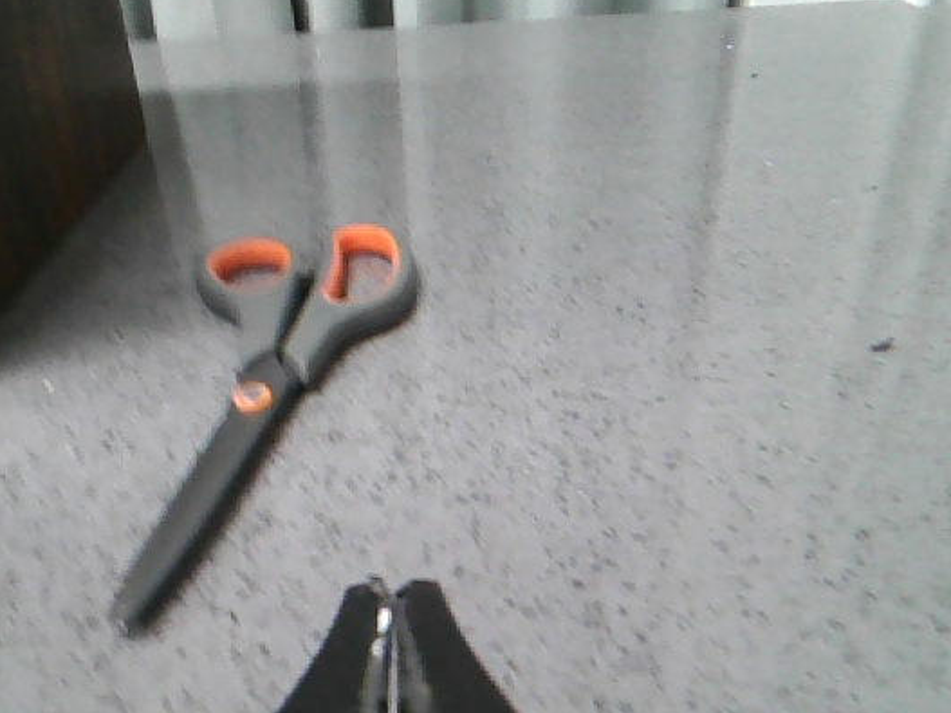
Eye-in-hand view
Tell me the along-axis distance from the gripper's tips to the scissors near (298, 320). Tell me briefly.
Answer: 181 mm in the pointing direction.
In the left-right direction, how far is the scissors near (298, 320) from the fingers? Tell me briefly.
Answer: Around 29 mm to the left.
